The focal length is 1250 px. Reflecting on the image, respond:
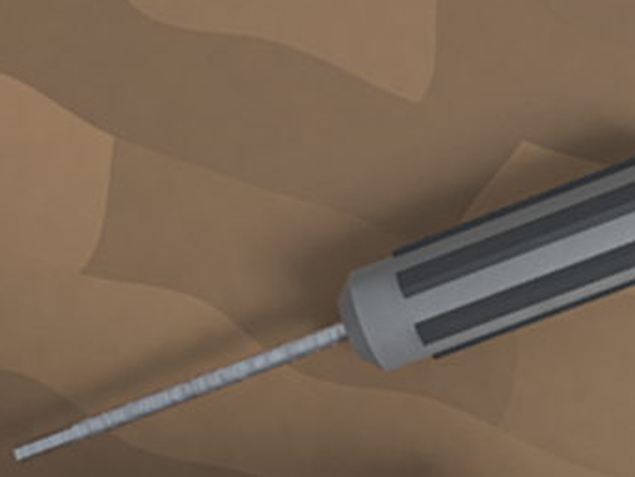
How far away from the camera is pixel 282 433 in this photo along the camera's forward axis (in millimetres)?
194

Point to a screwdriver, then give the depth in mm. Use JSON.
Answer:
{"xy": [492, 274], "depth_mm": 172}

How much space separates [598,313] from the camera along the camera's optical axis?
18.4 cm

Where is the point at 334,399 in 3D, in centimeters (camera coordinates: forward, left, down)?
(19.3, -0.3, 2.5)

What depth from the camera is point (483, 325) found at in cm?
17.5

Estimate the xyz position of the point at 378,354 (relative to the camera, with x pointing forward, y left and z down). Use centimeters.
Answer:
(17.7, -0.9, 1.6)

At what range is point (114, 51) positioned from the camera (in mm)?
203

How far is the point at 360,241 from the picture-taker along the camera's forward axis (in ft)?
0.632

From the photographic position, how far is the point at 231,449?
0.196m

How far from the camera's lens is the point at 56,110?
20.4 cm

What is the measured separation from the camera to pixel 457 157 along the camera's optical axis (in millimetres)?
190
